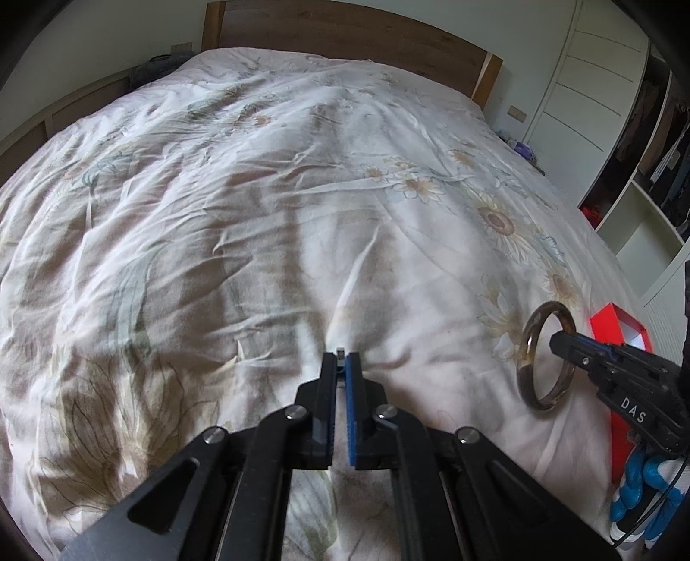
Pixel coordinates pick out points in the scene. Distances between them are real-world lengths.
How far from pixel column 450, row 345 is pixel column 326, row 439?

4.4 in

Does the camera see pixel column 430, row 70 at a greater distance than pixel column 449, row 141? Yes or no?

yes

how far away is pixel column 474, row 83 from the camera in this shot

45.7 in

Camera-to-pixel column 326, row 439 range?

2.8 in

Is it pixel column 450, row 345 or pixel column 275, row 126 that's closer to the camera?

pixel column 450, row 345

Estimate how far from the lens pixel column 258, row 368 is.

4.9 in

